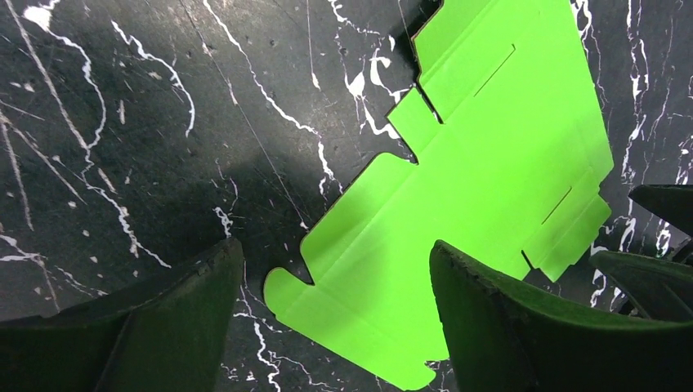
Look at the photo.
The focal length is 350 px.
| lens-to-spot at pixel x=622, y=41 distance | 9 inches |
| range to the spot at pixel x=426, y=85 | 7 inches |
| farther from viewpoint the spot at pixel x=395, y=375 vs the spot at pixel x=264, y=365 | the spot at pixel x=395, y=375 |
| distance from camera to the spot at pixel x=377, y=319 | 8 inches |
